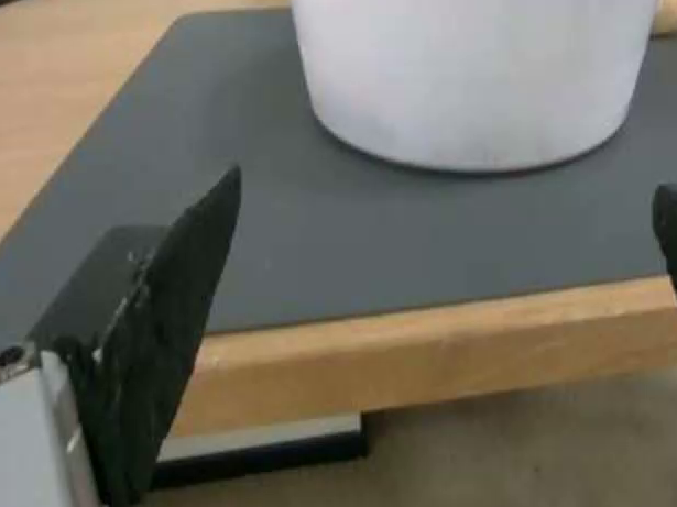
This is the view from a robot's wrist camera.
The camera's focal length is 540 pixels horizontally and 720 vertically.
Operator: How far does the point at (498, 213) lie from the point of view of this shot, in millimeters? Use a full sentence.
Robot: The point at (498, 213) appears at a camera distance of 236 mm.
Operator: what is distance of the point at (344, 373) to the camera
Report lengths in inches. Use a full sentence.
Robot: The point at (344, 373) appears at a camera distance of 8.0 in.
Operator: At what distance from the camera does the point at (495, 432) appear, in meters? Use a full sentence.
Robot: The point at (495, 432) lies at roughly 1.165 m from the camera.
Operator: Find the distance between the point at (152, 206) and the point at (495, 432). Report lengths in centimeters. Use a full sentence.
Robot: distance from the point at (152, 206) to the point at (495, 432) is roughly 104.6 cm
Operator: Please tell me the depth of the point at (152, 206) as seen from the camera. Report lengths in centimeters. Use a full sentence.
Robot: The camera is separated from the point at (152, 206) by 26.3 cm.
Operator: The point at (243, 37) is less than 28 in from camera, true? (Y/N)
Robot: Y
